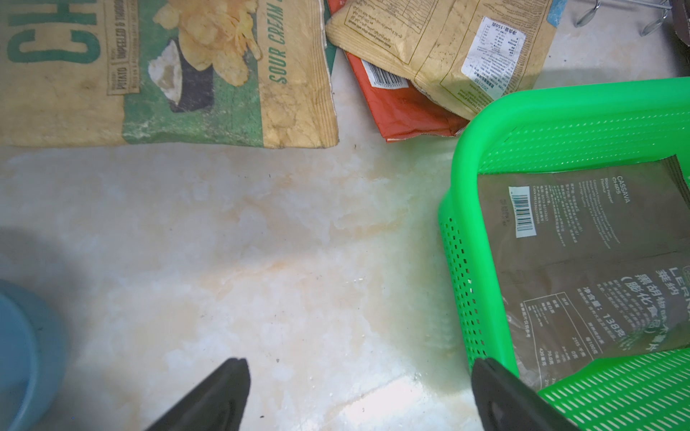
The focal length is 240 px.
the basket near x=605, y=124 L-R distance from jaws: 0.203m to the right
forward TCP travel left to the basket near x=605, y=124: 0.145m
in-hand camera vertical offset from the tool axis to the basket near x=605, y=124: 0.070m up
